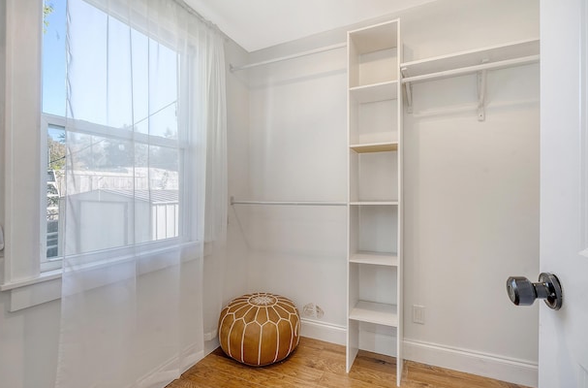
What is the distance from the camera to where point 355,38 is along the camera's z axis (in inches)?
73.5

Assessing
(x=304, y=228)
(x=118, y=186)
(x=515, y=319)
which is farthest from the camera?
(x=304, y=228)

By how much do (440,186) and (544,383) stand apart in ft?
4.68

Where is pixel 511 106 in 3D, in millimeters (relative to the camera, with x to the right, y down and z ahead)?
(1331, -534, 1665)

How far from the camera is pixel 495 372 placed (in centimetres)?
168

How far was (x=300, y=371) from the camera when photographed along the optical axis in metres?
1.79

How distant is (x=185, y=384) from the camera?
1662 millimetres

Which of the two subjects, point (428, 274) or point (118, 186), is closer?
point (118, 186)

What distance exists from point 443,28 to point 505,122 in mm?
747

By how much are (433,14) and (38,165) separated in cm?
238

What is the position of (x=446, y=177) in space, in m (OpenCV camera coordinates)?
(1.02, -0.11, 1.82)

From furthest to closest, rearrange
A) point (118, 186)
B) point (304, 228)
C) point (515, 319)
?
point (304, 228)
point (515, 319)
point (118, 186)

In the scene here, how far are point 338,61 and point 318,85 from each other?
0.76 feet

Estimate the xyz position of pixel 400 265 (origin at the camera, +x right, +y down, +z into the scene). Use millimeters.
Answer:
(657, 439, 1677)

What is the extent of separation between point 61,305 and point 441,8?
106 inches

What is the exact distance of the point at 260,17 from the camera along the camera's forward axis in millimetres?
1990

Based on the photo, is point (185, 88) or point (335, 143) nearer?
point (185, 88)

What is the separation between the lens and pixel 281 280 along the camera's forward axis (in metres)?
2.33

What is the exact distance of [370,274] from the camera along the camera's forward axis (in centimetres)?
202

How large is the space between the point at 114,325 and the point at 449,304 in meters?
1.97

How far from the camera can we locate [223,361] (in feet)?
6.23

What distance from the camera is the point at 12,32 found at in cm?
107
